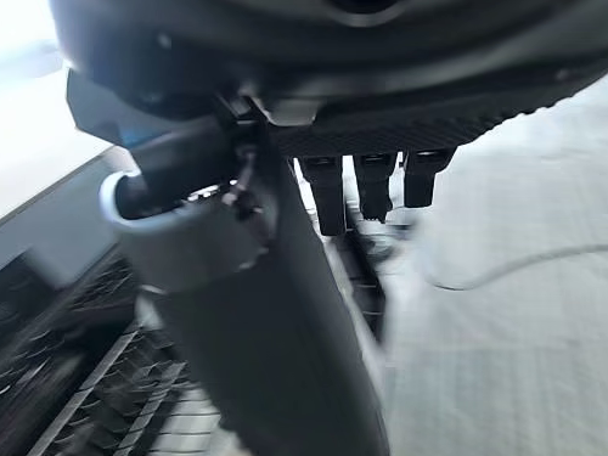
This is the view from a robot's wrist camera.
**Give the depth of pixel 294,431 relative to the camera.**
81 mm

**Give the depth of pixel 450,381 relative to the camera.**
764 mm

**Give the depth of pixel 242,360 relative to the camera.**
75 mm

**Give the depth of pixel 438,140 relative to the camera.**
70 mm

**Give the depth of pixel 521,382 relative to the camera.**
695 mm

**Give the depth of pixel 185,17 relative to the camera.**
51 mm

